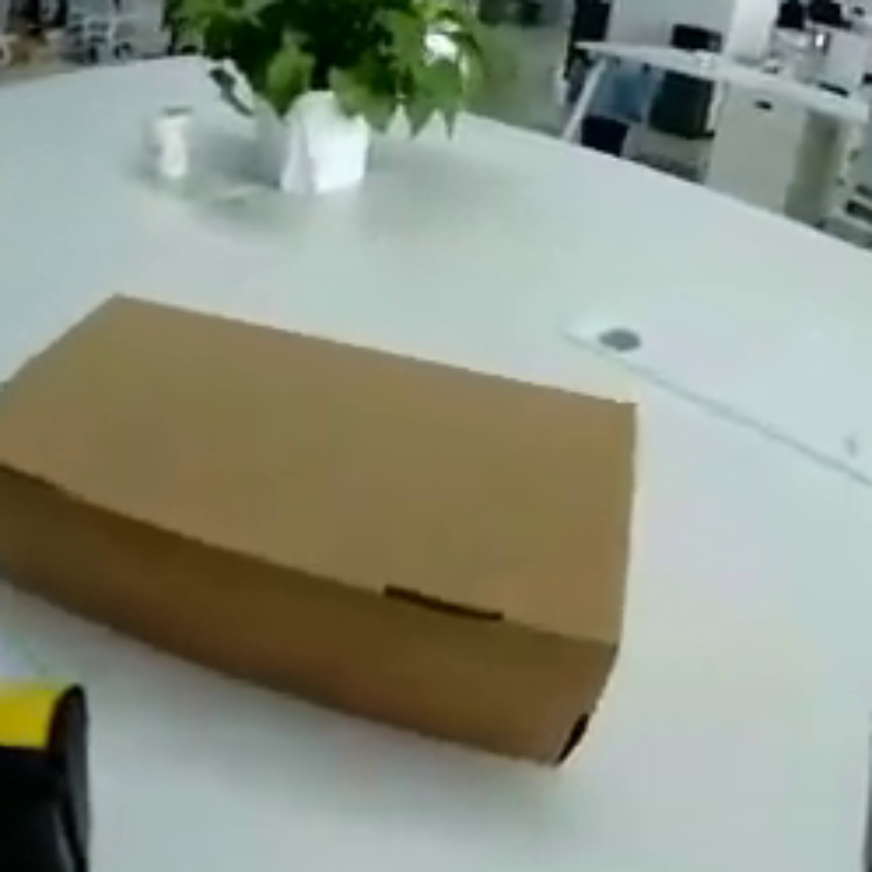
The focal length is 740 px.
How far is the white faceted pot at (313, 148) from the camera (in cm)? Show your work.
Physical size ≈ 13.1 cm
Opposite edges: (260, 141), (369, 141)
Size in the image = 369 − 260 = 109 px
Distance from the camera = focal length × physical size / size in the image = 740 × 13.1 / 109 = 88.9 cm
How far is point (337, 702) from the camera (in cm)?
27.8
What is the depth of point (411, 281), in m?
0.664
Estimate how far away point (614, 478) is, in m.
0.300
